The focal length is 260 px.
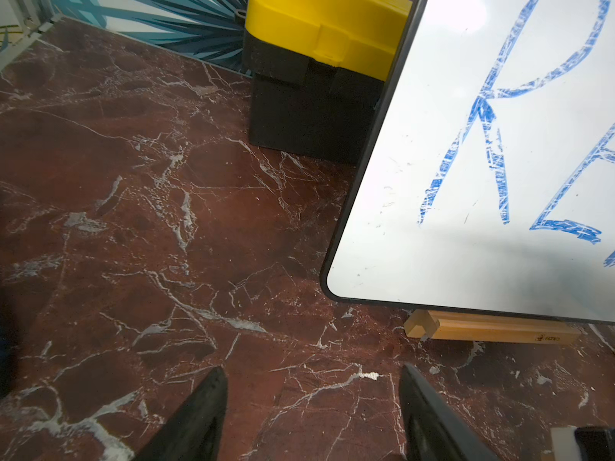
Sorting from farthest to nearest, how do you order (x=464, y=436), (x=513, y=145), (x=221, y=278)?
1. (x=221, y=278)
2. (x=513, y=145)
3. (x=464, y=436)

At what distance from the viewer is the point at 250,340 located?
0.758ft

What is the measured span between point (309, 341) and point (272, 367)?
0.131 ft

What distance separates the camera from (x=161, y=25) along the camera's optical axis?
0.40 meters

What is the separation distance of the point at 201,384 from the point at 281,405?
0.519ft

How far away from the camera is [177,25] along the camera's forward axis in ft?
1.30

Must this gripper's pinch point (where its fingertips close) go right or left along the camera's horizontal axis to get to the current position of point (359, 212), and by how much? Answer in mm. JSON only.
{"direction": "right", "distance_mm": 34}

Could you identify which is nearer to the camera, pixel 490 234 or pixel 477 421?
pixel 490 234

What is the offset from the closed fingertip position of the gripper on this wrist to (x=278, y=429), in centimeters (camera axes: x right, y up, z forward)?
(-2.4, -9.7, 11.0)

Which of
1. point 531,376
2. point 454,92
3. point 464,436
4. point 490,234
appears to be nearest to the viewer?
point 464,436

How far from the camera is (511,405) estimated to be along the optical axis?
0.28 metres

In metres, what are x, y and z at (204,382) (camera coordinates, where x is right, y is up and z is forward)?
(-0.033, -0.046, 0.084)

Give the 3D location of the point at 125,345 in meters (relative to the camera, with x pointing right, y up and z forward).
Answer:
(-0.140, -0.083, 0.202)

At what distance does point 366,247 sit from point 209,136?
9.93 inches

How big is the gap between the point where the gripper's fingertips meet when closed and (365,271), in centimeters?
12.1

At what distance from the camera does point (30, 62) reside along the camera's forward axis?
30.6 cm

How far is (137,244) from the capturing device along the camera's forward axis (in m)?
0.24

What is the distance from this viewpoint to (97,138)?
284mm

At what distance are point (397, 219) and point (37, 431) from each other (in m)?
0.27

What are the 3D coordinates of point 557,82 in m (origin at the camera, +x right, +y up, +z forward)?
(0.153, 0.084, 0.154)

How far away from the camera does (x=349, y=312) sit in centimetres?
27.3

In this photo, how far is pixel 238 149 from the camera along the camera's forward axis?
338mm

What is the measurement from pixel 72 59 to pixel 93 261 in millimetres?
272

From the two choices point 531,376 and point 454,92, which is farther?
point 531,376

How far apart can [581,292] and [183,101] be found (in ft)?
1.70

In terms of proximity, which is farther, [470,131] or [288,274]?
[288,274]

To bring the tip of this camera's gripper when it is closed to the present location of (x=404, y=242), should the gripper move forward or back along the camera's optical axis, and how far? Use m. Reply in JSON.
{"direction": "forward", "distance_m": 0.102}
